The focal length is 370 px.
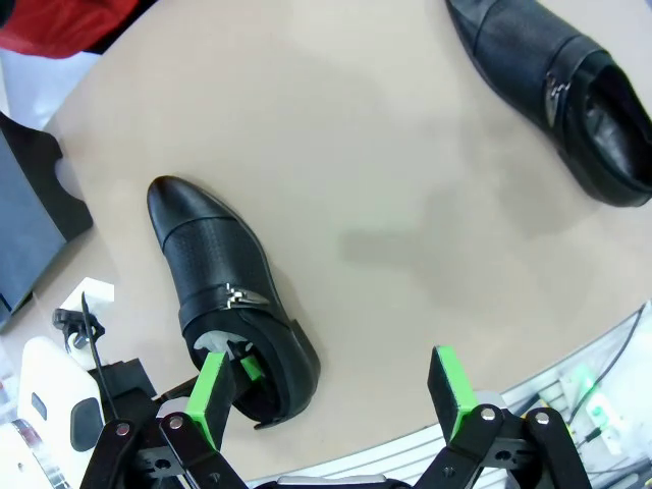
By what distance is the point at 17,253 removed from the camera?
379mm

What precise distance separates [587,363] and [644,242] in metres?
0.230

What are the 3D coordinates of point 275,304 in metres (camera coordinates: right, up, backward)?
(-0.047, -0.048, -0.337)

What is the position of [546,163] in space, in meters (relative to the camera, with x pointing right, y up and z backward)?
(0.208, 0.083, -0.299)

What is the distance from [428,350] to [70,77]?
209.2cm

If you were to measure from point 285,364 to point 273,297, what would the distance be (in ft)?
0.212

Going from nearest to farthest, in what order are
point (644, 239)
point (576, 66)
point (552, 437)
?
point (552, 437) < point (576, 66) < point (644, 239)

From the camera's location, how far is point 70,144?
41.1 cm

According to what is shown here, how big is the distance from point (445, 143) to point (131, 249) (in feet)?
1.227

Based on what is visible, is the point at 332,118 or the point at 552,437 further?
the point at 332,118

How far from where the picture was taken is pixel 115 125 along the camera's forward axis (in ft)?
1.279

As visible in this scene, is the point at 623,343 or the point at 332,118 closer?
the point at 332,118

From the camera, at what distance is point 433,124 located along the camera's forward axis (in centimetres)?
31.7

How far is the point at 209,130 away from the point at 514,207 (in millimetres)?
317

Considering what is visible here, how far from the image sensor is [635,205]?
0.234 meters

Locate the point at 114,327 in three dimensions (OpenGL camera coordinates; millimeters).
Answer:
(-289, -104, -441)

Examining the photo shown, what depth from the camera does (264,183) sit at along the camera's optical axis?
36.2cm

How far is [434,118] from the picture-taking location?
0.316 m

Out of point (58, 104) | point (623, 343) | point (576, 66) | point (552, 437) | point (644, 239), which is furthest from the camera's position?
point (58, 104)

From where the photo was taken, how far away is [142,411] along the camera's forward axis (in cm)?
21.5

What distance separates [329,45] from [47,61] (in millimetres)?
2218

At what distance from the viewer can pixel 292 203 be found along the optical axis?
0.359 m

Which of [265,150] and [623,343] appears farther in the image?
[623,343]
